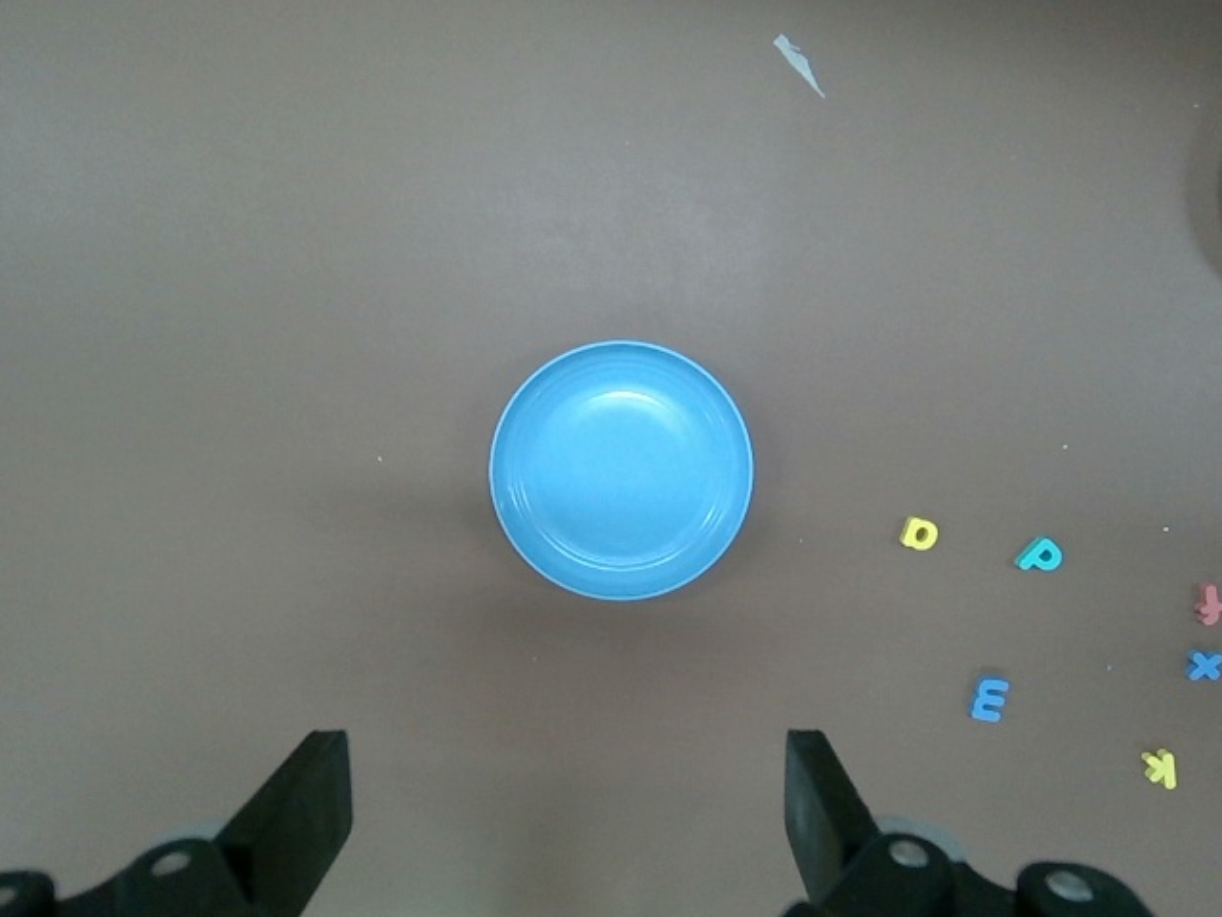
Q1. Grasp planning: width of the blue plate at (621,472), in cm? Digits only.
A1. 19.8

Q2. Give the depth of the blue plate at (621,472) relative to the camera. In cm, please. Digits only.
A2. 57.2

